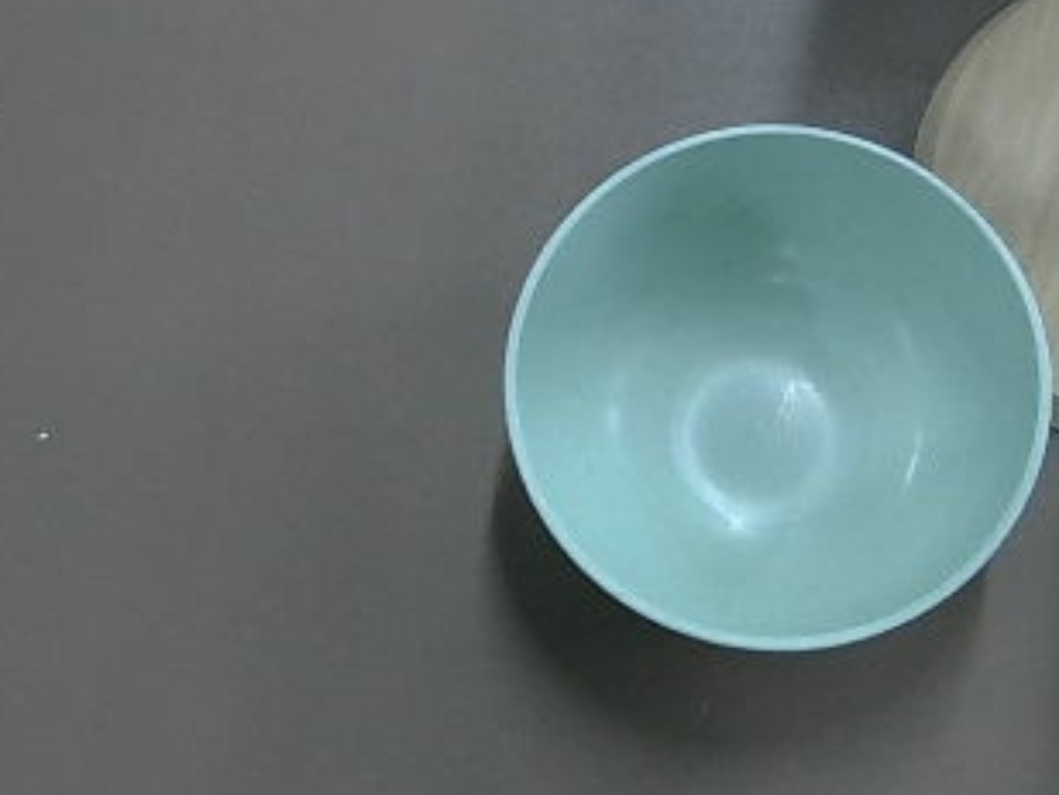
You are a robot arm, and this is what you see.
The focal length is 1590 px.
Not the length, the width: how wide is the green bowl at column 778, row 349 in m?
0.134 metres wide.
